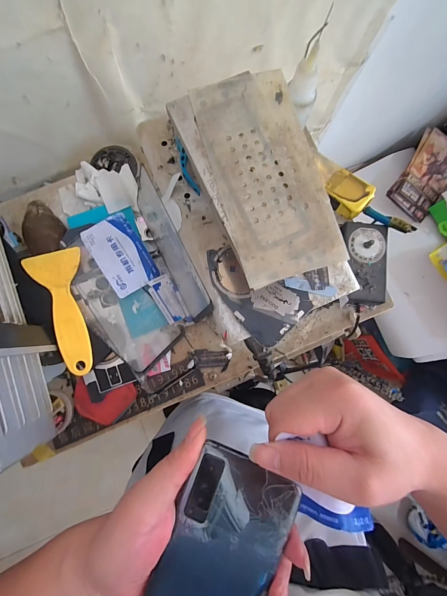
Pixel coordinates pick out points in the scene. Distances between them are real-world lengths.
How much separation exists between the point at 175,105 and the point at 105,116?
0.633 feet

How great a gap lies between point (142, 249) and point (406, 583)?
87.6 centimetres

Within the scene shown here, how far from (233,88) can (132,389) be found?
30.8cm

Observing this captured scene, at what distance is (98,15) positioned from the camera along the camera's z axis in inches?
10.43

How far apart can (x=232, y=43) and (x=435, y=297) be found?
79.0cm

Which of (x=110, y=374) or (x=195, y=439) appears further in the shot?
(x=110, y=374)

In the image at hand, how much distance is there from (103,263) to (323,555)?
0.360 metres

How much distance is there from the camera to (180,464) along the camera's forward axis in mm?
184

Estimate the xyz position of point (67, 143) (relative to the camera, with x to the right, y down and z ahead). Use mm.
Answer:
(-211, -210, 379)

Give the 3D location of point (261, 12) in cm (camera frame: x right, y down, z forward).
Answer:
(4.3, -32.4, 31.7)

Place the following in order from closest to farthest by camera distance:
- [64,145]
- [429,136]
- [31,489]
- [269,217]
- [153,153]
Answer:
1. [269,217]
2. [153,153]
3. [64,145]
4. [429,136]
5. [31,489]

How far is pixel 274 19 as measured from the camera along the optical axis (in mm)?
330

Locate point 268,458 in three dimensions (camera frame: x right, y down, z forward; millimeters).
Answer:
(28, 100, 174)

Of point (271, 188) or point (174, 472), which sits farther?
point (271, 188)

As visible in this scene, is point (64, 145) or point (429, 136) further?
point (429, 136)

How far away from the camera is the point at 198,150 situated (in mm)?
219

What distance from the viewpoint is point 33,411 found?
0.779 feet

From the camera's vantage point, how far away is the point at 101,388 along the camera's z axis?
31.3cm

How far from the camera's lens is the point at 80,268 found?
1.023 ft

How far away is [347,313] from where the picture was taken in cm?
33.5

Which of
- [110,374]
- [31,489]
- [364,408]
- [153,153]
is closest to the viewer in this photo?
[364,408]

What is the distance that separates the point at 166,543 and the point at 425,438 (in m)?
0.183

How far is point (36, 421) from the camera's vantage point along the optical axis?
0.237 meters
